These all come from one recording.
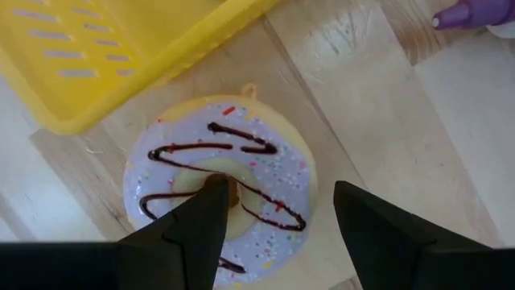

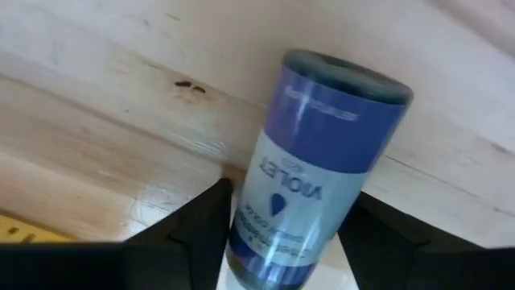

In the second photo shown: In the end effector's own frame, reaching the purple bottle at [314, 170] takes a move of 0.4 cm to the right, 2.6 cm up and 3.5 cm back.
